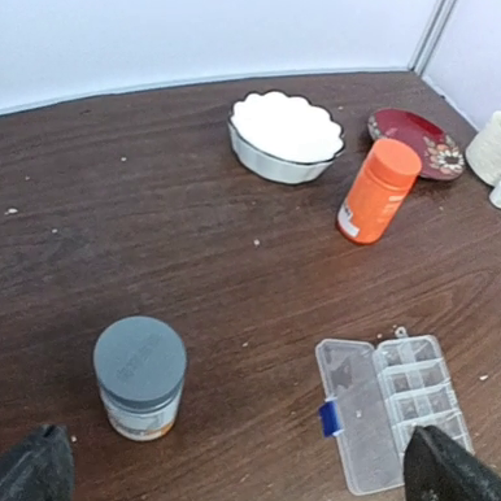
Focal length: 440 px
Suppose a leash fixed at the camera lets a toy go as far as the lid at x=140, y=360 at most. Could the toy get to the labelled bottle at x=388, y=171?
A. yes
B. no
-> B.
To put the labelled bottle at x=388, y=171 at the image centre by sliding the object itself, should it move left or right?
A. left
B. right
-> A.
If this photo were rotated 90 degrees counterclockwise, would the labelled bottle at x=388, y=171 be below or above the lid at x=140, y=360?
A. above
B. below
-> A.
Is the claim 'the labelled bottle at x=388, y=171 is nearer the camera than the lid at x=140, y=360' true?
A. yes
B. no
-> B.
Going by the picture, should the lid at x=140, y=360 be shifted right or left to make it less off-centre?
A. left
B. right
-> B.
